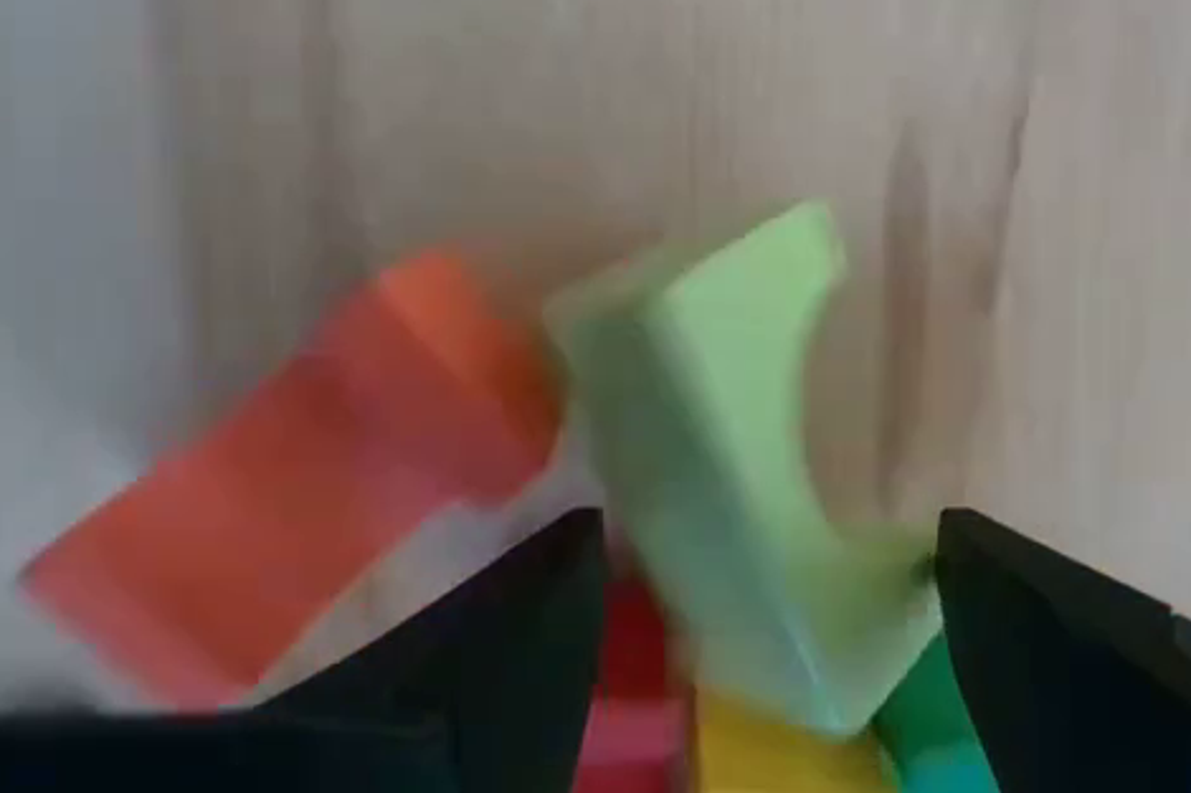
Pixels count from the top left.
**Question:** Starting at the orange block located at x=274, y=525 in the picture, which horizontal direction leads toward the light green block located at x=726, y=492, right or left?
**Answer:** Right

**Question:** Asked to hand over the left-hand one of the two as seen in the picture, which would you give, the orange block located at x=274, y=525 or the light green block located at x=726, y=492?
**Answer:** The orange block

